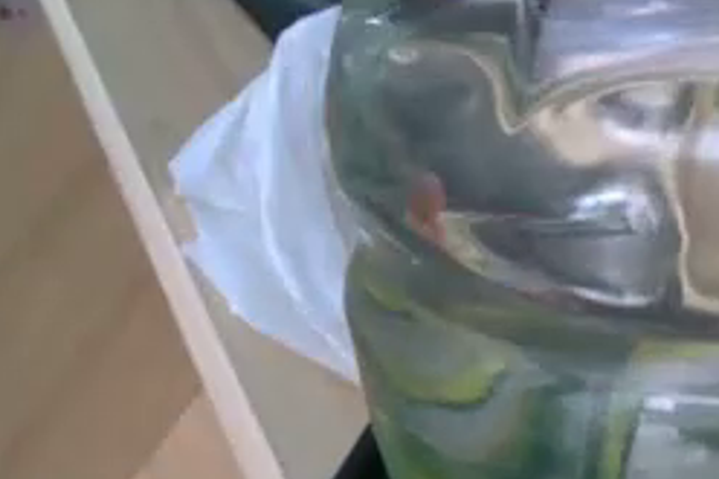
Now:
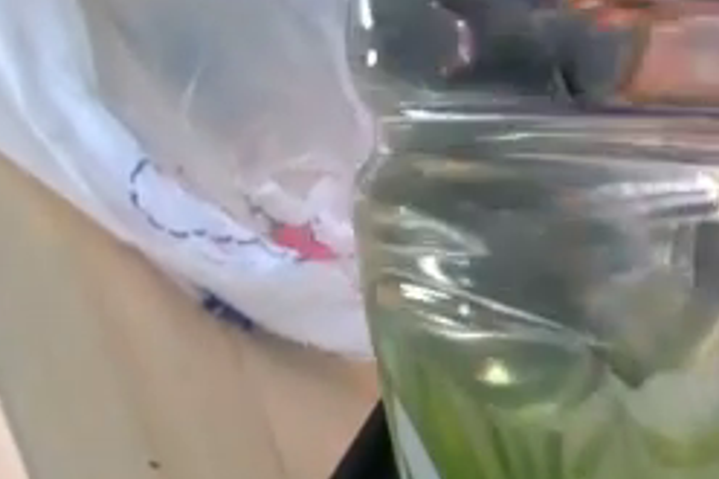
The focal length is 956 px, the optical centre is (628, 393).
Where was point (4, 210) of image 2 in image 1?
[302, 394]
